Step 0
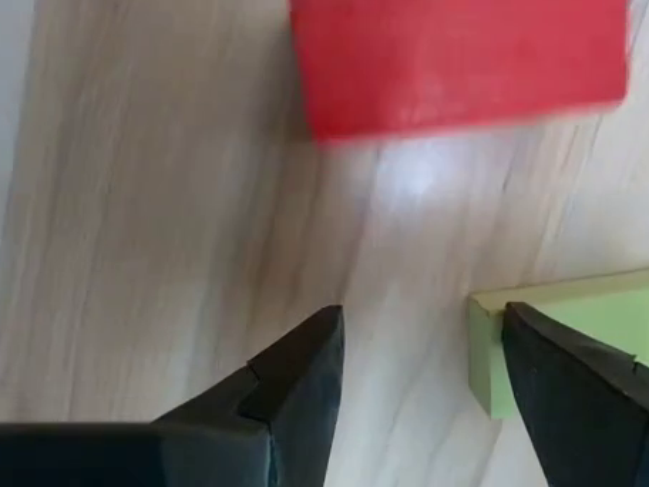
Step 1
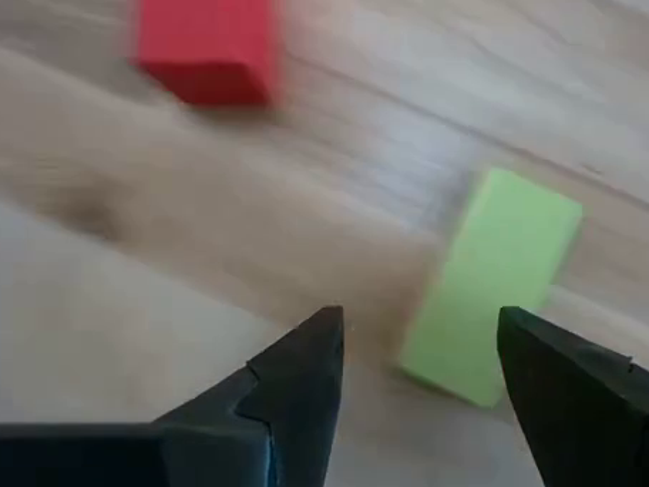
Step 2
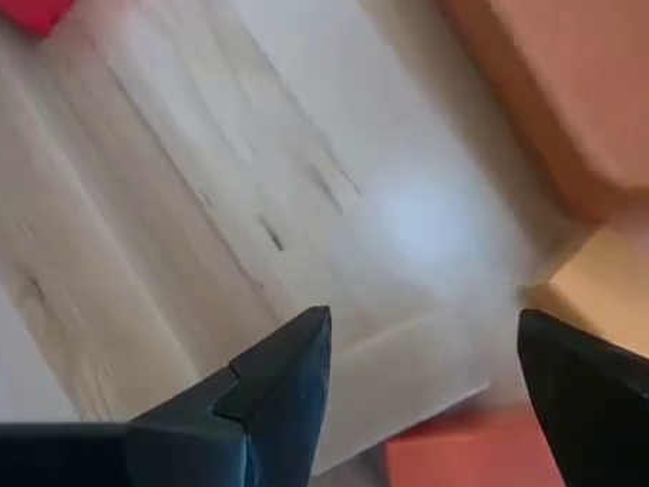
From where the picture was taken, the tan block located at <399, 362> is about 16.5 cm away.
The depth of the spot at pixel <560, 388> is 7.9 cm.
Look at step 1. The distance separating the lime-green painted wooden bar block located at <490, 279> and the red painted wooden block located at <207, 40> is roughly 9.5 cm.
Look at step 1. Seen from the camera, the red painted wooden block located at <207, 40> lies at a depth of 11.4 cm.
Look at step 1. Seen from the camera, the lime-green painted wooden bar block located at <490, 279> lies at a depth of 12.5 cm.
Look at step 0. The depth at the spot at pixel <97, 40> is 9.2 cm.
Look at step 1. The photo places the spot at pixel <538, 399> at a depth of 8.1 cm.
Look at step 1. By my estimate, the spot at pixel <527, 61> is 13.3 cm from the camera.
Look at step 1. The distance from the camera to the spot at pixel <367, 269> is 13.7 cm.
